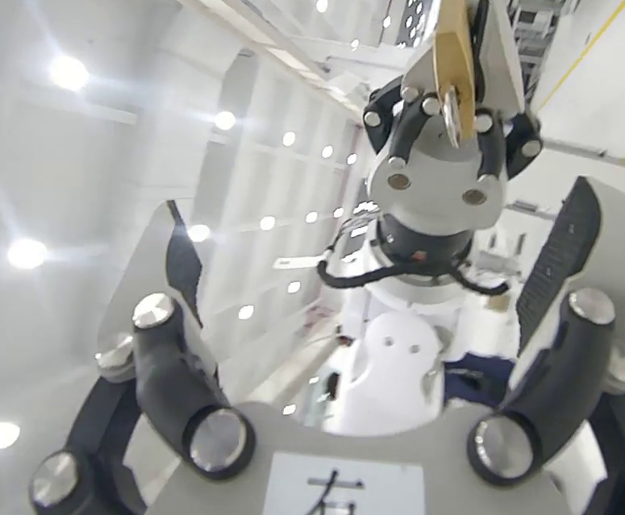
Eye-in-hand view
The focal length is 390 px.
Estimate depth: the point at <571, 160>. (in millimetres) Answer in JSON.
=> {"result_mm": 1869}
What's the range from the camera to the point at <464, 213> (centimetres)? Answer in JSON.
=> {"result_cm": 20.0}
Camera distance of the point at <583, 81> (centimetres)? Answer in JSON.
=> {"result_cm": 308.5}
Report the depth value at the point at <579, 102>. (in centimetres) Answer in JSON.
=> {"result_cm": 312.3}
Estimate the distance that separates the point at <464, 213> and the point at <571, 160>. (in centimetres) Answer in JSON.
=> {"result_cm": 216.4}
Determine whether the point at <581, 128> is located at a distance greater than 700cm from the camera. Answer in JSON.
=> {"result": false}
